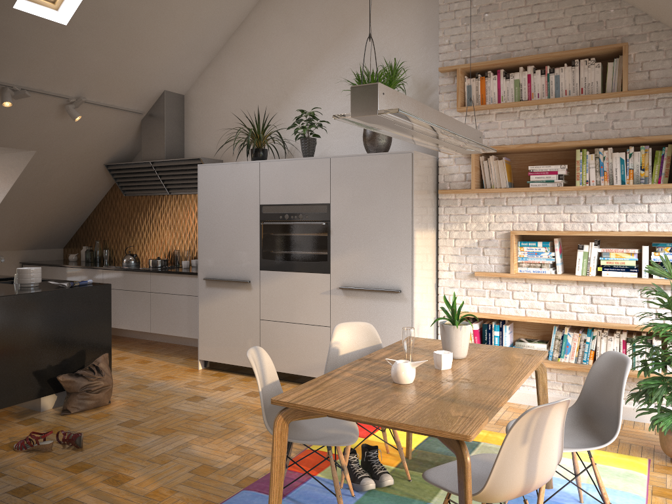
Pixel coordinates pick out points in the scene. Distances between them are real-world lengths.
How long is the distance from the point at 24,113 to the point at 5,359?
2614 millimetres

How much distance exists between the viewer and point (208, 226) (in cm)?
559

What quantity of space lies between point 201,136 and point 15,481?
4218 millimetres

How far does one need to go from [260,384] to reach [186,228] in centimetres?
429

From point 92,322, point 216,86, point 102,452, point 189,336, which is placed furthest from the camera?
point 216,86

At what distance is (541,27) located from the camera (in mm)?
4539

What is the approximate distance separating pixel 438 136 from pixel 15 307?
337 centimetres

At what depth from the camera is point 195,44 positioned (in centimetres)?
622

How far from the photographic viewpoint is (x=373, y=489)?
10.1 feet

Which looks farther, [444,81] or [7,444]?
[444,81]

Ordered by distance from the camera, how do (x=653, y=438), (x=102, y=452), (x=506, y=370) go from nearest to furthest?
(x=506, y=370), (x=102, y=452), (x=653, y=438)

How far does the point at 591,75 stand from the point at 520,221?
1221mm

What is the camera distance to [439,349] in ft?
10.3

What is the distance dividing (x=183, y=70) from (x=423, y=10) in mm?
2744

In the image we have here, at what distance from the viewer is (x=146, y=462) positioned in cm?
349

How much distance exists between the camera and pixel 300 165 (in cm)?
506

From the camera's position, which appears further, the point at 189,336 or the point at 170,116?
the point at 170,116

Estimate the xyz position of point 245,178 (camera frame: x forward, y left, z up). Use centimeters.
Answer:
(536, 83, 45)

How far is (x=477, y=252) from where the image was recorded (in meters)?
4.80

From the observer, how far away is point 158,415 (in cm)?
433

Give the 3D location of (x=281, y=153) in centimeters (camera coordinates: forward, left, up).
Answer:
(611, 57, 78)

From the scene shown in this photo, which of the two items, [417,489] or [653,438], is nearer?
[417,489]

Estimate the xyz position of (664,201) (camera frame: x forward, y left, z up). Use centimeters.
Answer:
(414, -234, 19)
